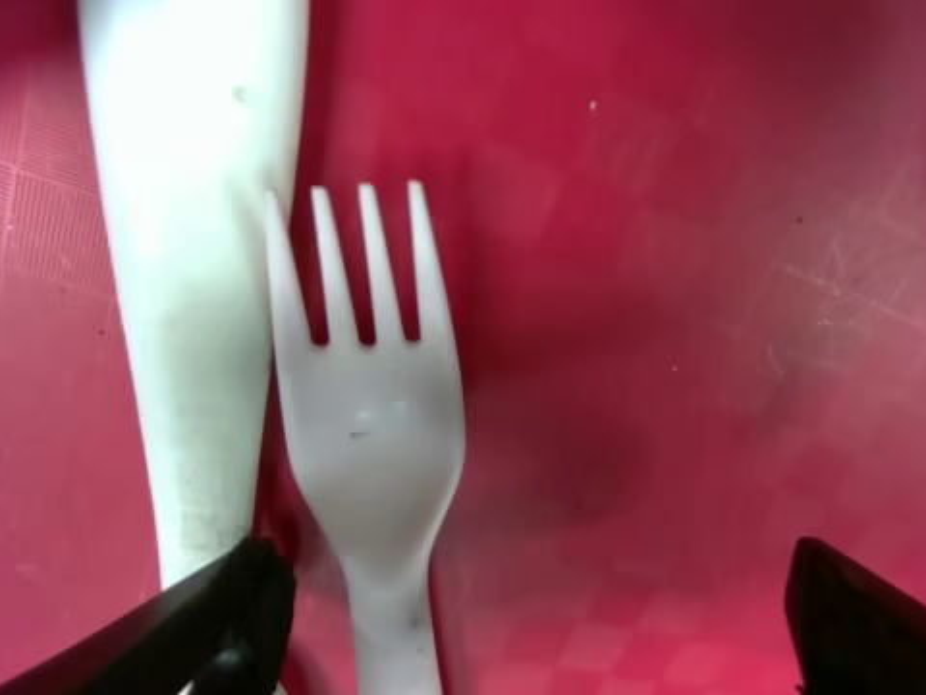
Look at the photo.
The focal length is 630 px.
Prompt: how should the end effector move to reach the red tray near 726,172, relative to itself
I need it in mm. Number only. Use signs: + is right and down and forward.
Response: (+28, -55, +23)

